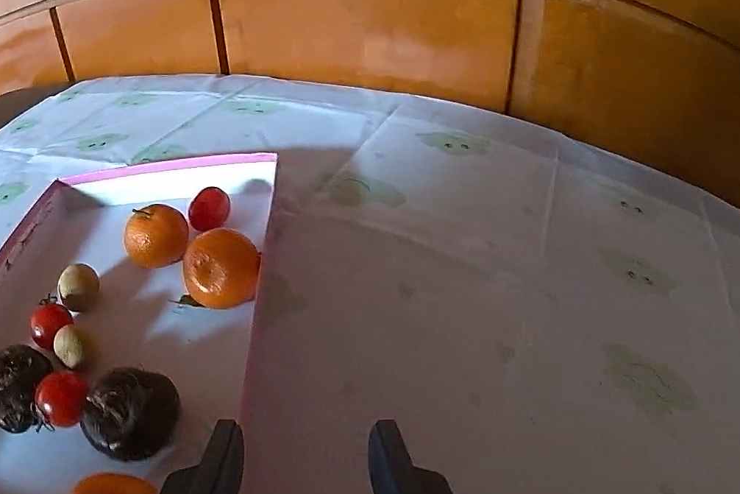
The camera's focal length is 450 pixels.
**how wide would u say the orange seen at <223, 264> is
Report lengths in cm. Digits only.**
4.0

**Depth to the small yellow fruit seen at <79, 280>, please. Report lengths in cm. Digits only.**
23.5

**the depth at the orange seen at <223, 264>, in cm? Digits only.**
21.8

